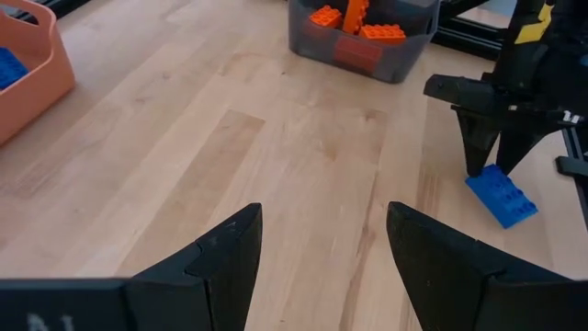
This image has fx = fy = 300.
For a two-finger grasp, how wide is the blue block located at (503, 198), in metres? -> 0.04 metres
